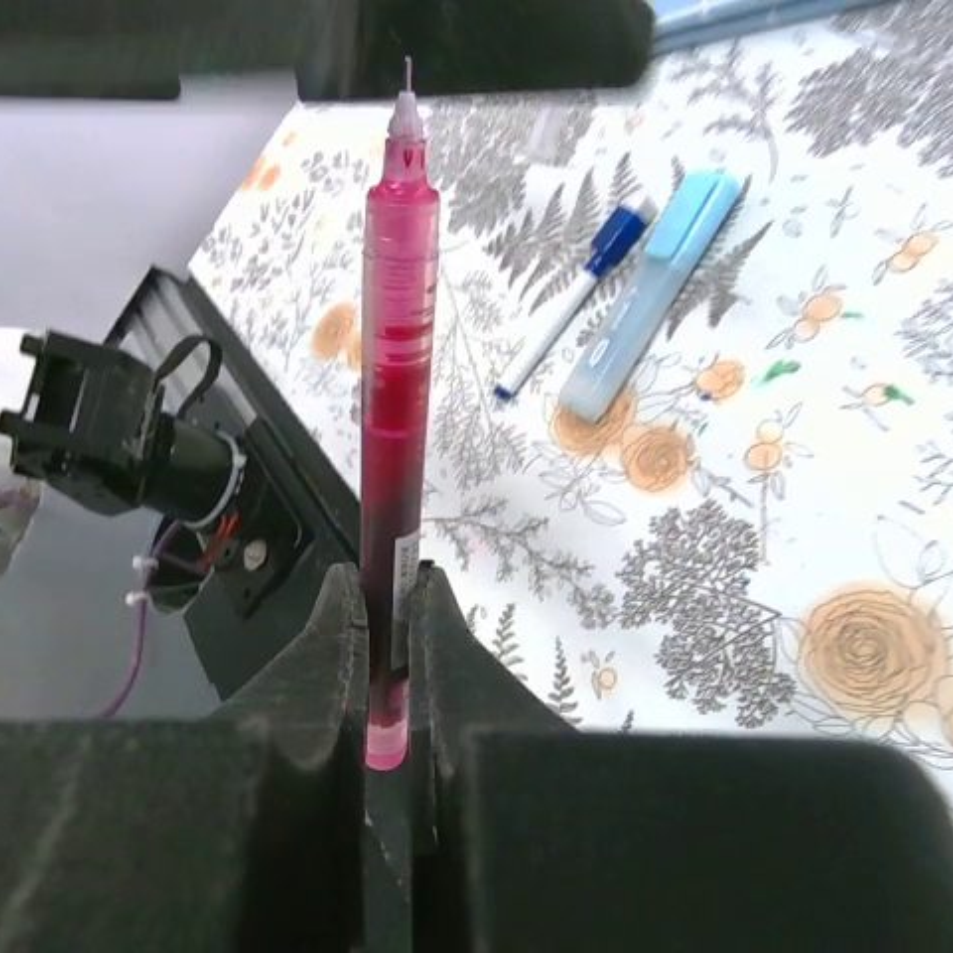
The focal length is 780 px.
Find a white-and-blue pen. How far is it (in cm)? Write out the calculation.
Pixel: (614, 239)
Opposite edges: (497, 397), (645, 199)
Apparent size = sqrt((645 - 497)^2 + (397 - 199)^2) = 247 px
True size: about 11.6 cm
Depth = focal length * true size / apparent size = 780 * 11.6 / 247 = 36.6 cm
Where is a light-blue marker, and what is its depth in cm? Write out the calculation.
Pixel: (693, 217)
Opposite edges: (574, 413), (719, 174)
Apparent size = sqrt((719 - 574)^2 + (413 - 174)^2) = 280 px
True size: about 11.6 cm
Depth = focal length * true size / apparent size = 780 * 11.6 / 280 = 32.3 cm
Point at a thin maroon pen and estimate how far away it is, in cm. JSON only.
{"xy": [404, 207], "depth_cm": 9.4}
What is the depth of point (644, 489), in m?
0.316
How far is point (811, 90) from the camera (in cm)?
32.5
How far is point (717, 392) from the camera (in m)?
0.308
